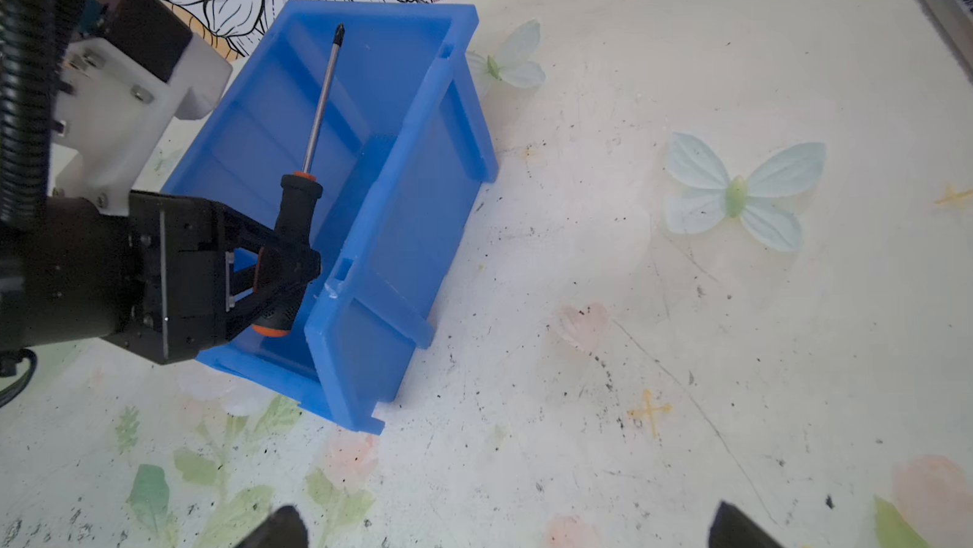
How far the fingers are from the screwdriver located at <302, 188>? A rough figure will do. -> 24 cm
